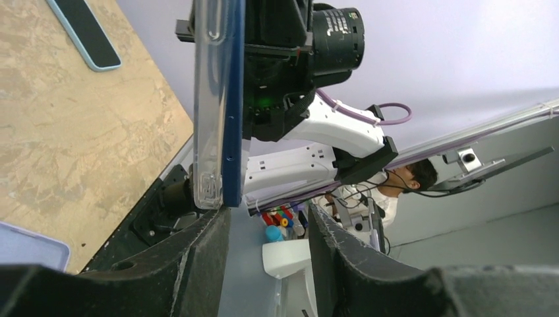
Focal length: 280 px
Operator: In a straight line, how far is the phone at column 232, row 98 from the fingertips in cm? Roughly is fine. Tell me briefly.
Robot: The separation between the fingertips and the phone at column 232, row 98 measures 7 centimetres.
